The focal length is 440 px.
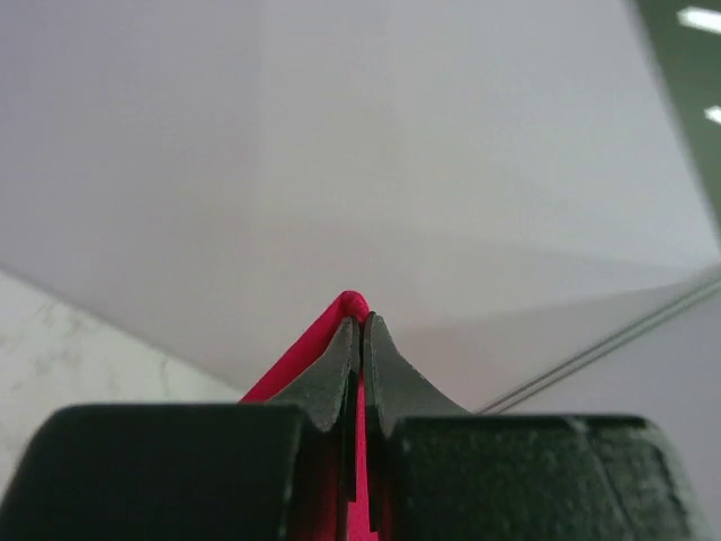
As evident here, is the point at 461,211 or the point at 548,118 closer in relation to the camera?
the point at 548,118

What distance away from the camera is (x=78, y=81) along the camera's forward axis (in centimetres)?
53.7

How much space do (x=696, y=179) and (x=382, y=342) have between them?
878 millimetres

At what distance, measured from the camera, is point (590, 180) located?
730 millimetres

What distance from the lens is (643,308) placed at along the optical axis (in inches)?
37.09

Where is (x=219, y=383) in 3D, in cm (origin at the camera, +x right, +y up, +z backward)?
(-30.3, -22.8, -90.0)

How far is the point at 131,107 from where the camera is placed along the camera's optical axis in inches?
22.21

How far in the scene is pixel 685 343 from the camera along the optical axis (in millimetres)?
895

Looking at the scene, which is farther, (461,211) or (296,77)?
(461,211)

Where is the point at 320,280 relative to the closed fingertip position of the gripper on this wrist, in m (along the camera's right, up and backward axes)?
(-0.080, 0.005, -0.633)

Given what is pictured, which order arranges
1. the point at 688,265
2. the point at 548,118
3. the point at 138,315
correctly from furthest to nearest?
the point at 688,265 > the point at 138,315 > the point at 548,118

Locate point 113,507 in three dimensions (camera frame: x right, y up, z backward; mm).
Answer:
(-17, -16, -30)

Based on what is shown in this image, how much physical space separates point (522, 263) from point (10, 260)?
2.807ft

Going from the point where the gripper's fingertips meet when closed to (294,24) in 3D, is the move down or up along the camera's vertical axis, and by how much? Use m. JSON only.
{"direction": "up", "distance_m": 0.319}

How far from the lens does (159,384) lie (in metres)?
0.79

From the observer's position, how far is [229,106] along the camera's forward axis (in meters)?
0.58

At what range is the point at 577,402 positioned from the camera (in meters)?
0.98

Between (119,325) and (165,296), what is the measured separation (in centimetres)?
11.0

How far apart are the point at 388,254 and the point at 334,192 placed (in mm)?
154

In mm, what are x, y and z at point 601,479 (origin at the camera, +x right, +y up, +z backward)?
(16, -14, -30)

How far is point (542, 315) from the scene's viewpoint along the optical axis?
3.001 feet

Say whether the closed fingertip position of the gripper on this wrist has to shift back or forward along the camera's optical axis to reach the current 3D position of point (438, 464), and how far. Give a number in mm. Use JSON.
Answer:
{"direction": "back", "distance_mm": 118}

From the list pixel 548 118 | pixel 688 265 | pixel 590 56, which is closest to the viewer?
pixel 590 56

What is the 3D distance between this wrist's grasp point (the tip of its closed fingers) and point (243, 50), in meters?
0.51

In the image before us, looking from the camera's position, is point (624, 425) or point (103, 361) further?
point (103, 361)

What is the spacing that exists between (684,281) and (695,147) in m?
0.32

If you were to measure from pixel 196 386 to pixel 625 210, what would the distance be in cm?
86.0
